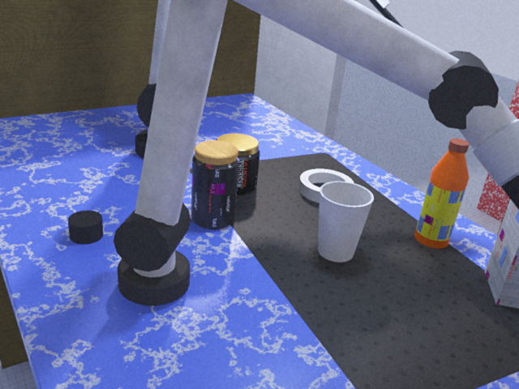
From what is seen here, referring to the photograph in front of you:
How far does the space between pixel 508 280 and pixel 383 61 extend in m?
0.385

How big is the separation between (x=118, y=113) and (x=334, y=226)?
756 millimetres

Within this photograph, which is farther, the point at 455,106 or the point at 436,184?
the point at 436,184

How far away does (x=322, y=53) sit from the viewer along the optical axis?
220.9 centimetres

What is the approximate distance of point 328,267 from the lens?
80.9 centimetres

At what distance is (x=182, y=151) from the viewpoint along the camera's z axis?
0.607m

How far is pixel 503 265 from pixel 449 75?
32.6cm

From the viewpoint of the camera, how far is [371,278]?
0.794m

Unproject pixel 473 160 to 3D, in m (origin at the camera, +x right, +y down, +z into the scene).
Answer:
(1.363, -0.215, 3.312)

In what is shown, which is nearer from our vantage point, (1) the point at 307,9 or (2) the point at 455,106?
(1) the point at 307,9

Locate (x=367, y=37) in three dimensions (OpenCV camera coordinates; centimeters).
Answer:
(11.6, -16.8, 55.7)

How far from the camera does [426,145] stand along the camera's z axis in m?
3.480

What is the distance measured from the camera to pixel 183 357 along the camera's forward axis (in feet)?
2.036

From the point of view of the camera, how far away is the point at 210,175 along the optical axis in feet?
2.698

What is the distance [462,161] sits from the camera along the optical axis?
2.711ft

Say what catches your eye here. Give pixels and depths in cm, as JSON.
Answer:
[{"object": "jar", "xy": [214, 184], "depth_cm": 82.9}, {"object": "bottle", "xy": [443, 197], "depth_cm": 84.3}]

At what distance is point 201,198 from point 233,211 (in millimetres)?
63

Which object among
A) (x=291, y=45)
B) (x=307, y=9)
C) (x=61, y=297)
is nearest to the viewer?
(x=307, y=9)
